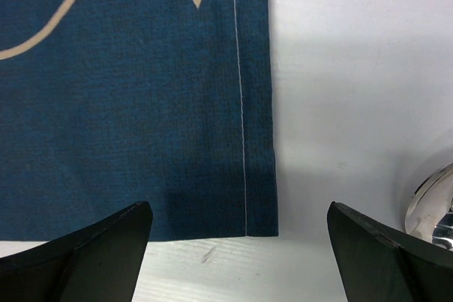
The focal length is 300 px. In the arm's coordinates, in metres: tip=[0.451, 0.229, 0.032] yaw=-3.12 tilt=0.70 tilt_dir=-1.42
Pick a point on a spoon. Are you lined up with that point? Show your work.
Spoon: pixel (444, 202)
Spot straight below the gripper: (242, 195)
Offset right in the image ≈ 0.100 m
Offset up in the image ≈ 0.003 m
Image right, in the arm's axes = (cos(yaw), sin(yaw)) = (cos(-3.12), sin(-3.12)) = (-1.000, -0.022)
Image up, in the arm's axes = (-sin(yaw), cos(yaw)) = (0.022, -1.000)
Move = offset right × image right + offset up × image up = 0.100 × (-1.000, -0.022) + 0.003 × (0.022, -1.000) = (-0.100, -0.005) m
New position = tip + move = (0.451, 0.229) + (-0.100, -0.005) = (0.351, 0.224) m
Distance to move = √((-0.100)² + (-0.005)²) = 0.100 m
Lined up (within 0.02 m)? 0.100 ≥ 0.02, so no
